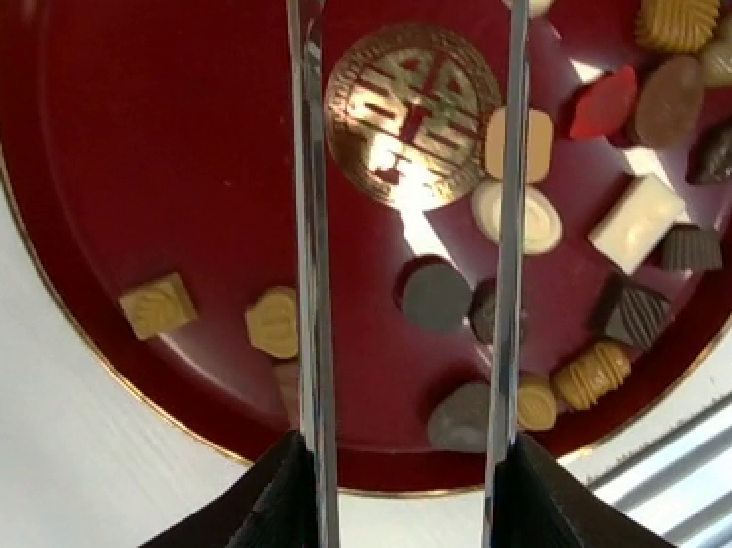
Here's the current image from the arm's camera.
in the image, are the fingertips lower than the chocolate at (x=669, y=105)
Yes.
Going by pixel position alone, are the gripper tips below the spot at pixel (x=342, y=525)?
No.
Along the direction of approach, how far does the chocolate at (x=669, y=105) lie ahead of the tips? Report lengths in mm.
182 millimetres.
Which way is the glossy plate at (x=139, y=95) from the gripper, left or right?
Left.
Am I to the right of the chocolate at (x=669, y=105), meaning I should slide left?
No.
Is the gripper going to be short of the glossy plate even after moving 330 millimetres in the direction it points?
No.
